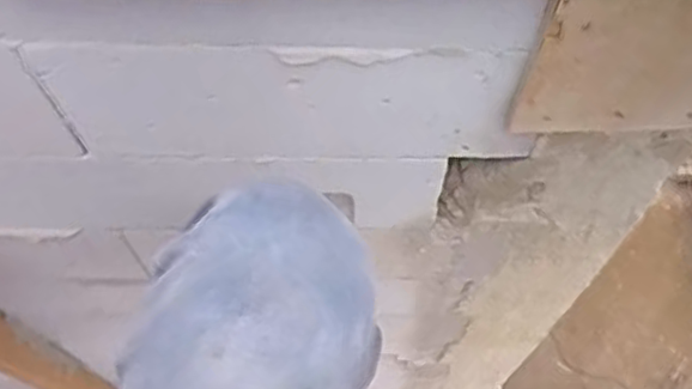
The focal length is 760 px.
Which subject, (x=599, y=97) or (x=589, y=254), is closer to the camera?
(x=599, y=97)

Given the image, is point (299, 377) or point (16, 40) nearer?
point (299, 377)

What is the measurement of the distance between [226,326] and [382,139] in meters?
0.449

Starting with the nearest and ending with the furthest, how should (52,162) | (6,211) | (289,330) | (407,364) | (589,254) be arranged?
(289,330), (52,162), (6,211), (589,254), (407,364)

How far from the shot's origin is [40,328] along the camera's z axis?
4.539 ft

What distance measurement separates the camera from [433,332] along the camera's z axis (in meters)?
1.416

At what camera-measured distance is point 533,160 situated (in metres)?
0.799

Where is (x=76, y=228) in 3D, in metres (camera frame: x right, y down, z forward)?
(-0.335, 0.041, 0.977)

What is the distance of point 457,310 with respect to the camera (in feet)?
4.227

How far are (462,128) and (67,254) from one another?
1.959 ft

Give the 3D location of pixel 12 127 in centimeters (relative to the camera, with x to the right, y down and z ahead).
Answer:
(-32.4, -6.6, 76.6)

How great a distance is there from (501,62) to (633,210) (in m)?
0.372

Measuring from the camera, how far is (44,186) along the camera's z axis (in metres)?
0.876

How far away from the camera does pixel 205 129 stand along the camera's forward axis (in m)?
0.759

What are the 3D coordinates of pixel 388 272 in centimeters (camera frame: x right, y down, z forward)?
(6.3, 11.4, 111.6)

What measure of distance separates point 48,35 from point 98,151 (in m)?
0.200

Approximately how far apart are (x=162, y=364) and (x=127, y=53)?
1.207 feet

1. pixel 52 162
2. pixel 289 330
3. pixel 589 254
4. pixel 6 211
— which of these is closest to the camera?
pixel 289 330

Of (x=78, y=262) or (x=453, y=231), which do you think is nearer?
(x=453, y=231)

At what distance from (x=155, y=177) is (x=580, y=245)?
55.8cm

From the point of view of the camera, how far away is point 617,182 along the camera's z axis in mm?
846

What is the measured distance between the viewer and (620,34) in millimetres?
571

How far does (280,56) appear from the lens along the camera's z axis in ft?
2.097
